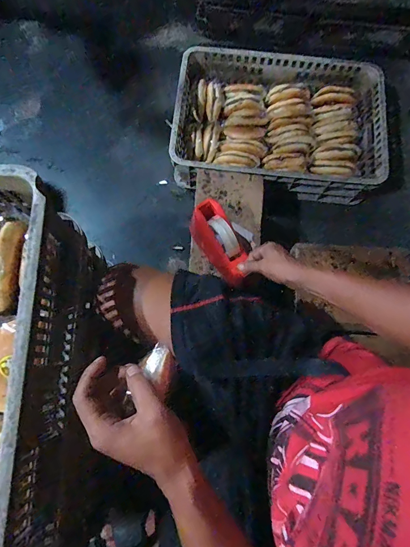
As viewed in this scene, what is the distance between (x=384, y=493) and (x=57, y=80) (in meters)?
1.325

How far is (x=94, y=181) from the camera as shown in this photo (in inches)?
43.08

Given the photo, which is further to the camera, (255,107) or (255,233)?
(255,107)

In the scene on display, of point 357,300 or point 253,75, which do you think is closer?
point 357,300

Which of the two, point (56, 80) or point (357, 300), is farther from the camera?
point (56, 80)

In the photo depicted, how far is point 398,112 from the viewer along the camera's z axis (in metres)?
1.035

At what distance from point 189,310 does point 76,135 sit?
0.897 metres

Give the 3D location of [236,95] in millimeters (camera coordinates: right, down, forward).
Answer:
(101, -559, 1006)

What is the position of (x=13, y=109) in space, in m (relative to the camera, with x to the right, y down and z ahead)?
(-0.646, -0.554, 1.076)

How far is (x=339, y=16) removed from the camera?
3.031 feet

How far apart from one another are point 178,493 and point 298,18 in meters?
1.227

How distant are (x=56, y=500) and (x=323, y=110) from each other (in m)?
1.168

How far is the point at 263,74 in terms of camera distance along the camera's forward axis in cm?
104.0

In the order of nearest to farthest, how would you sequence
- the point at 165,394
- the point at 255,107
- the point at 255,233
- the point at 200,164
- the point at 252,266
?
the point at 165,394 < the point at 252,266 < the point at 255,233 < the point at 200,164 < the point at 255,107

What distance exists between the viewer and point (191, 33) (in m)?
1.009

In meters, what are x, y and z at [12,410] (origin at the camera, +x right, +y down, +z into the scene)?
(-0.205, 0.146, 0.340)

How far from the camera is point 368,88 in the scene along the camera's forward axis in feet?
3.218

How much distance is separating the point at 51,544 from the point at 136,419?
13.18 inches

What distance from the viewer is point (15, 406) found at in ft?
1.124

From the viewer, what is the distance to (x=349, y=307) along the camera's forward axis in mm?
481

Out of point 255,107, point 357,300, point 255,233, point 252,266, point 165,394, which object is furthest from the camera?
point 255,107

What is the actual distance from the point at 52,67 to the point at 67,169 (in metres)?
0.331

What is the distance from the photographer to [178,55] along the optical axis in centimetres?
104.1
